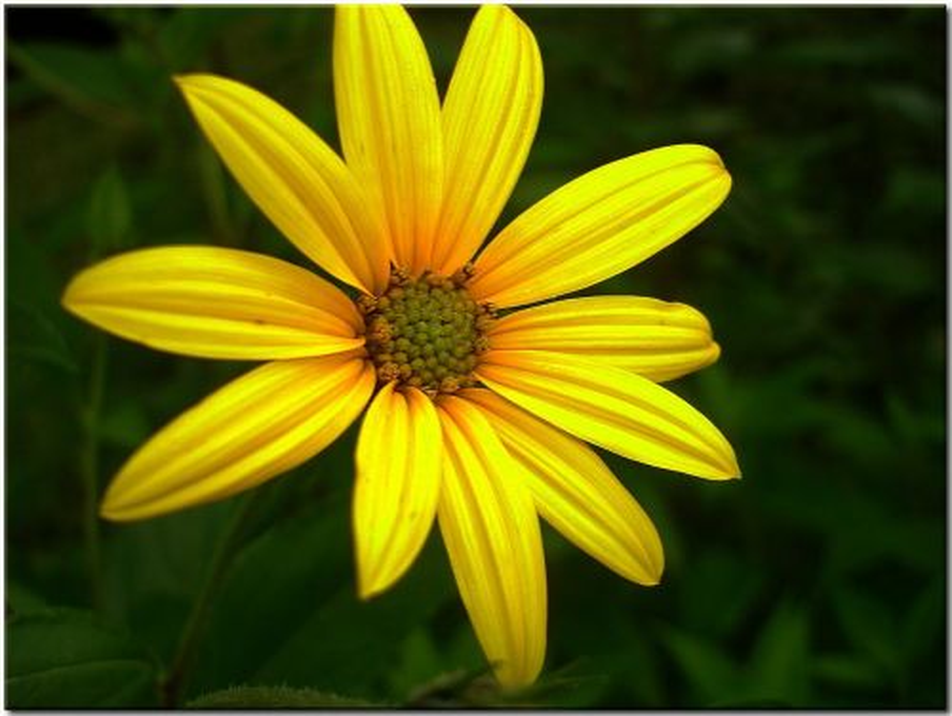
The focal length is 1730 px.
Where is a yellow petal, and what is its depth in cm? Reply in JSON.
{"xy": [216, 303], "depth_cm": 18.2}
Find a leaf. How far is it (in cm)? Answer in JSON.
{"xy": [277, 699], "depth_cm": 18.5}
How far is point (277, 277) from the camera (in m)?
0.19
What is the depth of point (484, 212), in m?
0.20
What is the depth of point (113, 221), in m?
0.23
